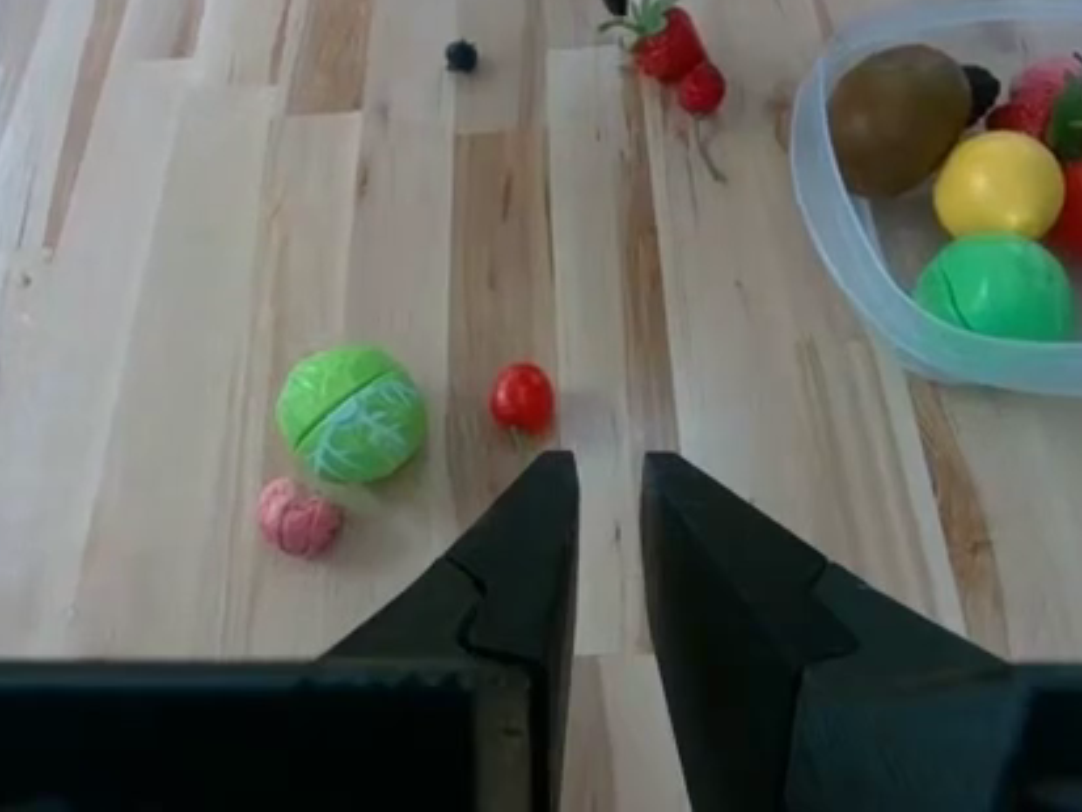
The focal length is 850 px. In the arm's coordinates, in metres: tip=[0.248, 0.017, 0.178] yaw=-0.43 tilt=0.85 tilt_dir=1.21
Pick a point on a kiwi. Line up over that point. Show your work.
Kiwi: at (897, 113)
Going straight down, the gripper lands at: (627, 684)
Error right in the picture: about 0.109 m
Error up in the picture: about 0.193 m
Picture right, in the arm's axes = (cos(yaw), sin(yaw)) = (cos(-0.43), sin(-0.43)) = (0.909, -0.417)
Picture up, in the arm's axes = (-sin(yaw), cos(yaw)) = (0.417, 0.909)
Move = error right * picture right + error up * picture up = 0.109 * (0.909, -0.417) + 0.193 * (0.417, 0.909) = (0.180, 0.130) m
Goal = tip + move = (0.248, 0.017) + (0.180, 0.130) = (0.428, 0.147) m
Distance to move = sqrt(0.180^2 + 0.130^2) = 0.222 m
Lined up already (within 0.02 m)? 0.222 >= 0.02, so no
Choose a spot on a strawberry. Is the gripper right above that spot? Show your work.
Strawberry: at (664, 48)
Going straight down, the gripper lands at: (627, 684)
Error right in the picture: about 0.027 m
Error up in the picture: about 0.259 m
Picture right, in the arm's axes = (cos(yaw), sin(yaw)) = (cos(-0.43), sin(-0.43)) = (0.909, -0.417)
Picture up, in the arm's axes = (-sin(yaw), cos(yaw)) = (0.417, 0.909)
Move = error right * picture right + error up * picture up = 0.027 * (0.909, -0.417) + 0.259 * (0.417, 0.909) = (0.133, 0.224) m
Goal = tip + move = (0.248, 0.017) + (0.133, 0.224) = (0.381, 0.241) m
Distance to move = sqrt(0.133^2 + 0.224^2) = 0.261 m
Lined up (within 0.02 m)? 0.261 >= 0.02, so no
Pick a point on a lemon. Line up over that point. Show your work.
Lemon: at (1002, 174)
Going straight down, the gripper lands at: (627, 684)
Error right in the picture: about 0.144 m
Error up in the picture: about 0.169 m
Picture right, in the arm's axes = (cos(yaw), sin(yaw)) = (cos(-0.43), sin(-0.43)) = (0.909, -0.417)
Picture up, in the arm's axes = (-sin(yaw), cos(yaw)) = (0.417, 0.909)
Move = error right * picture right + error up * picture up = 0.144 * (0.909, -0.417) + 0.169 * (0.417, 0.909) = (0.201, 0.094) m
Goal = tip + move = (0.248, 0.017) + (0.201, 0.094) = (0.449, 0.111) m
Distance to move = sqrt(0.201^2 + 0.094^2) = 0.222 m
Lined up already (within 0.02 m)? 0.222 >= 0.02, so no
